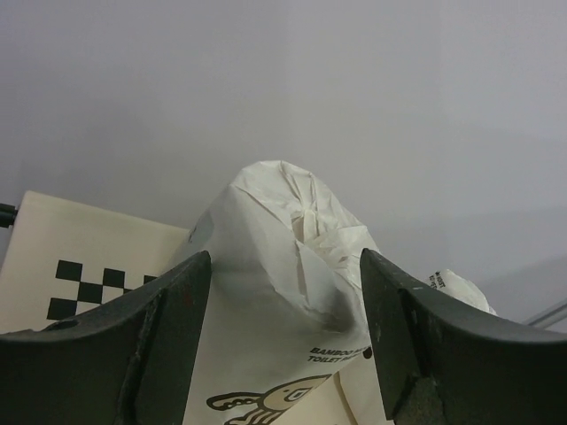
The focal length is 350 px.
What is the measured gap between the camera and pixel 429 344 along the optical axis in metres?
0.076

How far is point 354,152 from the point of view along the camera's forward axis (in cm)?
43.1

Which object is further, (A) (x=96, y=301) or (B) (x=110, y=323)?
(A) (x=96, y=301)

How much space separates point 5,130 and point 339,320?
368 mm

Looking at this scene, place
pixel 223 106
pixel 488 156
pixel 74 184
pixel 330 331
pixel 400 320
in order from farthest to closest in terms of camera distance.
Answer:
pixel 488 156, pixel 74 184, pixel 223 106, pixel 330 331, pixel 400 320

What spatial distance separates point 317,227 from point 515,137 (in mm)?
413

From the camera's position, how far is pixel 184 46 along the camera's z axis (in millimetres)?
311

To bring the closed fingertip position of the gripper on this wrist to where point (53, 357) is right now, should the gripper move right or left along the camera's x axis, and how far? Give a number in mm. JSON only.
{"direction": "left", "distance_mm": 32}

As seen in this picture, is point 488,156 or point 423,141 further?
point 488,156

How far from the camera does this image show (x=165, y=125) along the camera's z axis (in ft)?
1.173

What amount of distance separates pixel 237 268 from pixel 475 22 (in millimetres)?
370

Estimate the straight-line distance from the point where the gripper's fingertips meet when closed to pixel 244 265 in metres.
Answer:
0.020

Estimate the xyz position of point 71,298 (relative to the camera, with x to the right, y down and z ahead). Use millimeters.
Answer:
(-117, 46, 186)

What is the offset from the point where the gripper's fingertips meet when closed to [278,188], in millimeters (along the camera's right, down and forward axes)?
(-3, -32, 29)

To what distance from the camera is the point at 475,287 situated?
0.865 feet

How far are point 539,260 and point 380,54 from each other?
586 millimetres

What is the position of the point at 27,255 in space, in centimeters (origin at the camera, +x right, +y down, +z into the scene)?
(-14.1, 2.2, 18.5)

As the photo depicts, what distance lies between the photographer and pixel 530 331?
6.4cm

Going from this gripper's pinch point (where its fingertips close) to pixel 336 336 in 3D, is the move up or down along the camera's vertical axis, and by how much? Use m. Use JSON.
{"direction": "down", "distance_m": 0.029}

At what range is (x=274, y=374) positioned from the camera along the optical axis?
14.3cm

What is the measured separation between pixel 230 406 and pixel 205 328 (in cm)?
4.1

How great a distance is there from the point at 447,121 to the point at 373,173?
10.9 centimetres

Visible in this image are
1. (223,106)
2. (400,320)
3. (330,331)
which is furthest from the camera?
(223,106)

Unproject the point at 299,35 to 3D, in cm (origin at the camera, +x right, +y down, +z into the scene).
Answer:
(1.0, -16.8, 32.6)

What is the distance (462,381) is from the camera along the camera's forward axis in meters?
0.063

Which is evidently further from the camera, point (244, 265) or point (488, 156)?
point (488, 156)

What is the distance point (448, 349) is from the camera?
2.65 inches
